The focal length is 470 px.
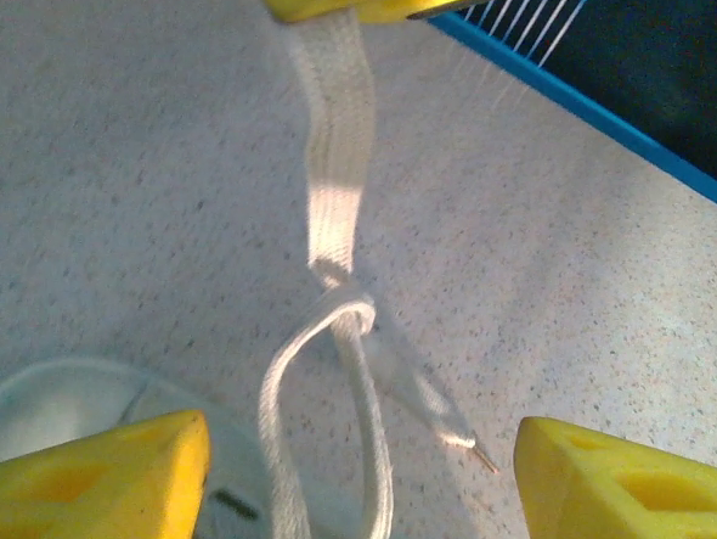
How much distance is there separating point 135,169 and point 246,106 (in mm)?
105

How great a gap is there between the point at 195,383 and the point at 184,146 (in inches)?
6.48

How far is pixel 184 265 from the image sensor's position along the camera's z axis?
0.257m

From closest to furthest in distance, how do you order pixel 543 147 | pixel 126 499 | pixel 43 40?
pixel 126 499, pixel 43 40, pixel 543 147

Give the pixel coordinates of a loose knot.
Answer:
(345,299)

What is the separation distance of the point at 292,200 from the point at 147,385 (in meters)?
0.170

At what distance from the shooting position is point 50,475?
70mm

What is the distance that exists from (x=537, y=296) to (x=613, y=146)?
0.273 meters

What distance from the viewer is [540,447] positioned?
0.082 meters

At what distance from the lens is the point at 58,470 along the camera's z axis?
7.1 cm

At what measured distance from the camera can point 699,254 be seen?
430 mm

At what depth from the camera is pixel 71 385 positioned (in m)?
0.158

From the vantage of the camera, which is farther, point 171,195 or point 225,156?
point 225,156

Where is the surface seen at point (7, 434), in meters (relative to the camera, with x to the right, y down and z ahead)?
(-0.108, 0.051, 0.143)

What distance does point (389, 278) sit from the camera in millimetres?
298

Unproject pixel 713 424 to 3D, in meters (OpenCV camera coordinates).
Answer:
(0.234, 0.102, 0.311)

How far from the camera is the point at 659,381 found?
0.319 m
